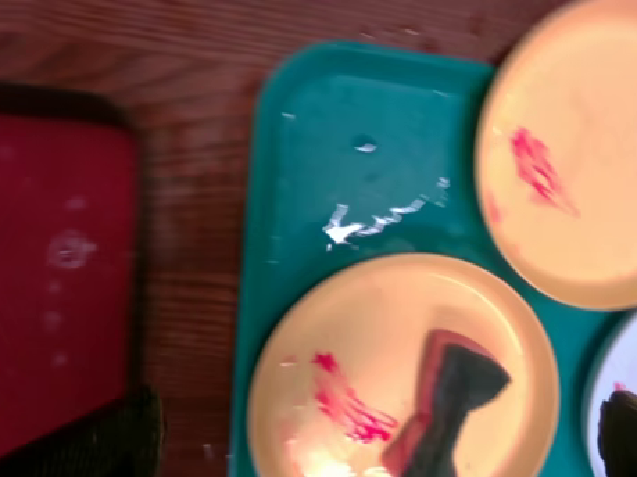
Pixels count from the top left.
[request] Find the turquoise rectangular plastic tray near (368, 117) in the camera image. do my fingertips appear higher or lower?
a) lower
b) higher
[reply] a)
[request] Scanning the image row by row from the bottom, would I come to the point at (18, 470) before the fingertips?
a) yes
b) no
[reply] a)
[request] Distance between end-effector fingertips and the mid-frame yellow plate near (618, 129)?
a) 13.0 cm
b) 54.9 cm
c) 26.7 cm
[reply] c)
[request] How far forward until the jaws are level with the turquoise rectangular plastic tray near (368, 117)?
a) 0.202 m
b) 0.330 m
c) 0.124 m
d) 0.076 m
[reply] a)
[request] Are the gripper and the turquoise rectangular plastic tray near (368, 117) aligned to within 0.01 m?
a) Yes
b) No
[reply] b)
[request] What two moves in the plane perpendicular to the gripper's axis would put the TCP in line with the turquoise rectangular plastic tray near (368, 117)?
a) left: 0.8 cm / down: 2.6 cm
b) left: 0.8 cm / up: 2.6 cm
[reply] b)
